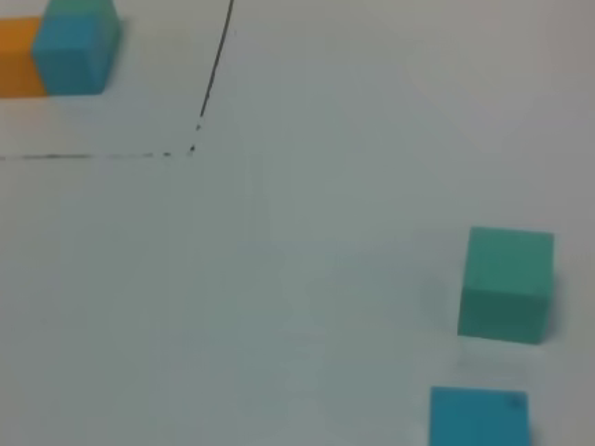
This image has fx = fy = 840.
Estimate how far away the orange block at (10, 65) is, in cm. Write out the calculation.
Actual size ~ 5.1 cm
Edge pixels: (7, 20), (13, 97)
Size in the image = sqrt((13 - 7)**2 + (97 - 20)**2) = 77 px
Depth = focal length * actual size / size in the image = 840 * 5.1 / 77 = 55.6 cm
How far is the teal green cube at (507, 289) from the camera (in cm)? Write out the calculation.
Actual size ~ 5.3 cm
Edge pixels: (502, 339), (515, 231)
Size in the image = sqrt((515 - 502)**2 + (339 - 231)**2) = 109 px
Depth = focal length * actual size / size in the image = 840 * 5.3 / 109 = 40.8 cm
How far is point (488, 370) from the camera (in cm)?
41.0
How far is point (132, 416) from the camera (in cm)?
41.9
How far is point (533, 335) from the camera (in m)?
0.410
